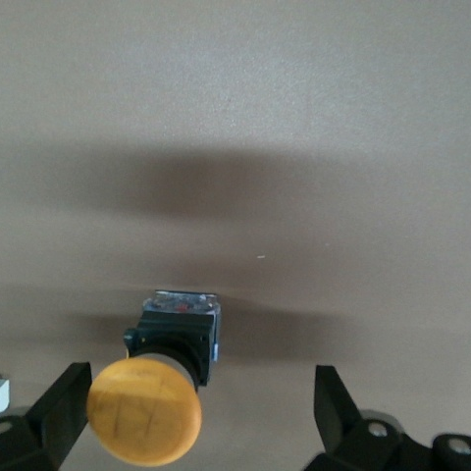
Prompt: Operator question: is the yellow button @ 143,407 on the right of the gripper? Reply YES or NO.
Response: NO

